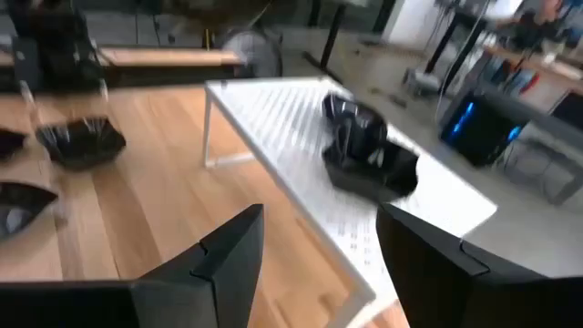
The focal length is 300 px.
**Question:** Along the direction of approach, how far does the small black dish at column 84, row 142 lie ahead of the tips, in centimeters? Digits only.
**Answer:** 30.2

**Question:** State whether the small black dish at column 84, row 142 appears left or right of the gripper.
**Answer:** left

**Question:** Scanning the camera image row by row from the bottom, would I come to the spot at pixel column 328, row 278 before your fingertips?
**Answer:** yes

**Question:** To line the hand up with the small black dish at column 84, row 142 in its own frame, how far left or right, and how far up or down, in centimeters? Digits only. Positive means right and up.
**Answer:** -31.3, -6.1

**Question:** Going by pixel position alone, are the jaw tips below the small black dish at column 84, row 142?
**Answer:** yes

